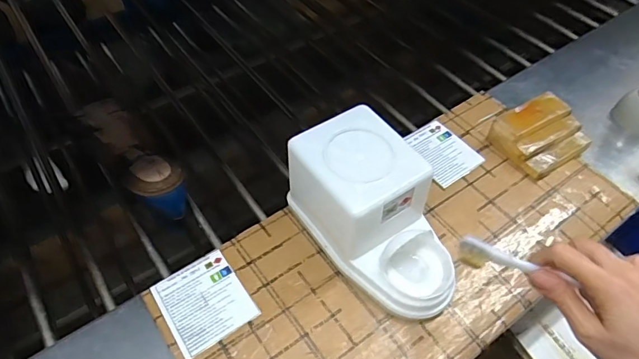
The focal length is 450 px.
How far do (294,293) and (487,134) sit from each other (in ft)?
1.04

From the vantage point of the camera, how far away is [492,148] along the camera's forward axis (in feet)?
1.82

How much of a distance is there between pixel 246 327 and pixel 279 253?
0.08 m

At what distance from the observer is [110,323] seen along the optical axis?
1.401 ft

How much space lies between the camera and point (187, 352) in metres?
0.40

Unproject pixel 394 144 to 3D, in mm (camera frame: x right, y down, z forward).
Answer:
(71, -33, 424)

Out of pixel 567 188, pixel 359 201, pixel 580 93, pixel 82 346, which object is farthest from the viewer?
pixel 580 93

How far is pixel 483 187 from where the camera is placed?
1.701 feet

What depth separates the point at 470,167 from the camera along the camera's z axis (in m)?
0.54

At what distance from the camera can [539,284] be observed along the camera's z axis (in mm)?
340

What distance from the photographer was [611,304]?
0.31m

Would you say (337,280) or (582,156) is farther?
(582,156)

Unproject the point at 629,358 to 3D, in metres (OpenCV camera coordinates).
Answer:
(0.204, 0.118, 0.295)

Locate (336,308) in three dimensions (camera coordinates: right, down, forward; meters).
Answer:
(0.016, 0.123, 0.426)

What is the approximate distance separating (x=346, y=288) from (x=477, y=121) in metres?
0.30

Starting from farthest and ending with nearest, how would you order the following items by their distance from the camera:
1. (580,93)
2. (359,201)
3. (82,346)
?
1. (580,93)
2. (82,346)
3. (359,201)

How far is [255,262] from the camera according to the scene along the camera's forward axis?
456mm

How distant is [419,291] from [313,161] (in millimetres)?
154

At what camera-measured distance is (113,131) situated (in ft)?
1.85

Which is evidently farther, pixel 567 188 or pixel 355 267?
pixel 567 188

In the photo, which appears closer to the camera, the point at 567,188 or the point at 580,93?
the point at 567,188

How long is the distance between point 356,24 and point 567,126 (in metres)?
0.51

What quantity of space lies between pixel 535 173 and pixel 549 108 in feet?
0.29
